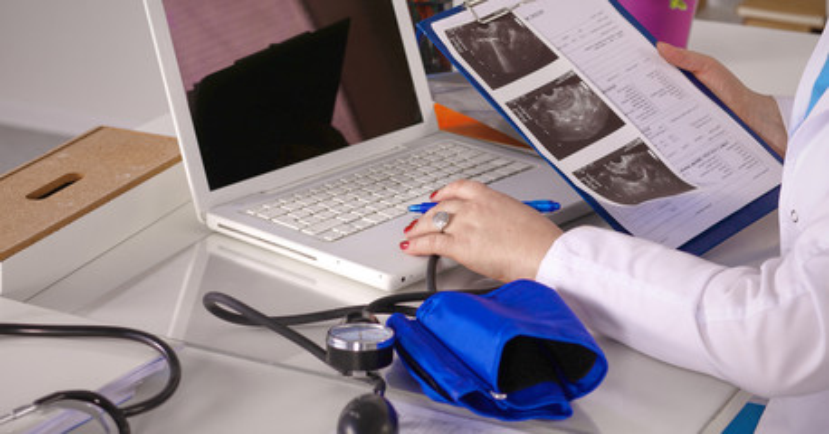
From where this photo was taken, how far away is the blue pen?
1.31 m.
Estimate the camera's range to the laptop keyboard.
1.36 m.
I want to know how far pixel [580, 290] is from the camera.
1.16 m.
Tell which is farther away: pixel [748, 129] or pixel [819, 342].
Pixel [748, 129].
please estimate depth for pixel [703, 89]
1.46 m.
